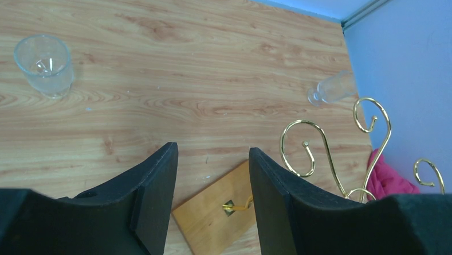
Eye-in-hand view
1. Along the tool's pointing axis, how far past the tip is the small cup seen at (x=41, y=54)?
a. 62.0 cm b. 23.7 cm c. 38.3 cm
b
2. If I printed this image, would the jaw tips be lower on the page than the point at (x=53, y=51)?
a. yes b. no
a
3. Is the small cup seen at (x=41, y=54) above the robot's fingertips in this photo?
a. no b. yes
b
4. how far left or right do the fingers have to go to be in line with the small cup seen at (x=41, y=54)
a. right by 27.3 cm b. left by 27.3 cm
b
